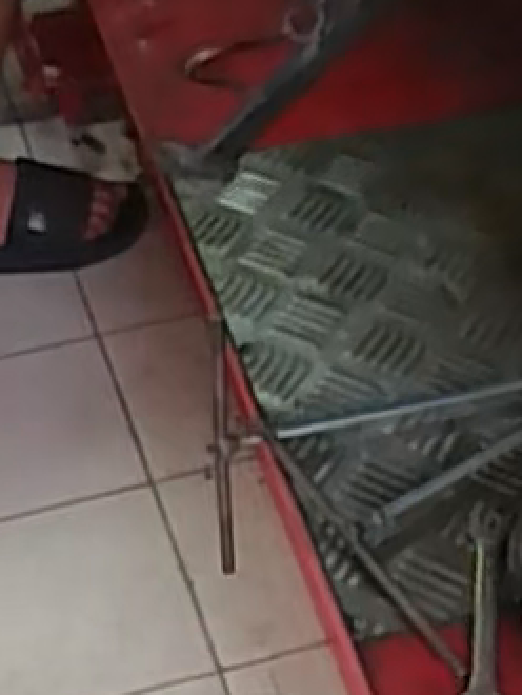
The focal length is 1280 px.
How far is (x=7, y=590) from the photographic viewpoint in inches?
40.66

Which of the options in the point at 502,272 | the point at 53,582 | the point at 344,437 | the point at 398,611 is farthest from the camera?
the point at 53,582

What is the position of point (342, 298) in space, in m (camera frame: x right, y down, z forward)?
(0.049, -0.030, 0.793)

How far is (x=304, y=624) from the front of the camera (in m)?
1.03

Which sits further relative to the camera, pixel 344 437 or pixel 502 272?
pixel 502 272

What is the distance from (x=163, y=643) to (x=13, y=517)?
0.598 ft

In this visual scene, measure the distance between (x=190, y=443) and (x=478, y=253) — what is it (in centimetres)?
39.7

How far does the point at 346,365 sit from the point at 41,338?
56.2 centimetres

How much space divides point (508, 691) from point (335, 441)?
17.0 centimetres

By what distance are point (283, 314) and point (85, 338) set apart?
19.84 inches

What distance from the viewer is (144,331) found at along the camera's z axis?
1257 millimetres

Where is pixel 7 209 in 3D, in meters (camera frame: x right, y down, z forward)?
(-0.262, -0.142, 1.310)

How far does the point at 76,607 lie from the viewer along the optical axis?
3.355 ft

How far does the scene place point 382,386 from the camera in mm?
739

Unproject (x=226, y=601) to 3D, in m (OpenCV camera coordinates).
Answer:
(-0.028, 0.207, 1.033)

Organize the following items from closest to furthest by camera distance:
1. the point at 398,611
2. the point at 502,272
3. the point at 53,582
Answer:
the point at 398,611 → the point at 502,272 → the point at 53,582

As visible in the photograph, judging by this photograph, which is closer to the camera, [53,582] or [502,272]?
[502,272]

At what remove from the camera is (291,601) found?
1.04 m

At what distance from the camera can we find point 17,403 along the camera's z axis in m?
1.20

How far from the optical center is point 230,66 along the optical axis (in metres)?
0.64

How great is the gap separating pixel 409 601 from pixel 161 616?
0.43 m

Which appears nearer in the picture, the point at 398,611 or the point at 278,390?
the point at 398,611

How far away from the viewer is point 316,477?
696 mm
